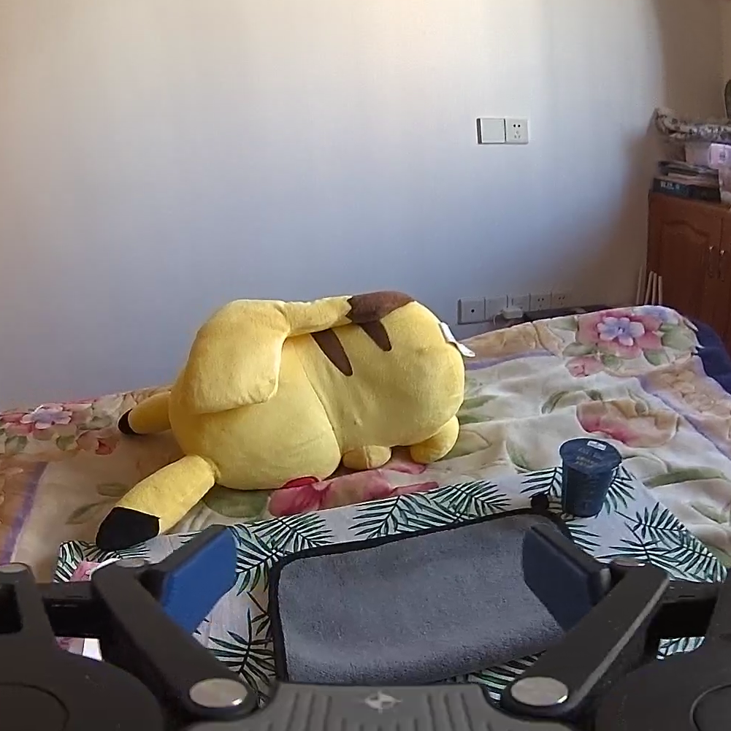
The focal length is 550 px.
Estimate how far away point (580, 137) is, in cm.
157.3
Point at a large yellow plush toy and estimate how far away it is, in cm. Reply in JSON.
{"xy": [282, 393], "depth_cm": 64.0}
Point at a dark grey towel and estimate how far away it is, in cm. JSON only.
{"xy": [420, 608], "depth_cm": 45.4}
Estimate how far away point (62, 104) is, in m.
1.221
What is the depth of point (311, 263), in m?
1.622
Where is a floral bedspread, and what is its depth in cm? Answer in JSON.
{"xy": [623, 377], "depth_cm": 88.0}
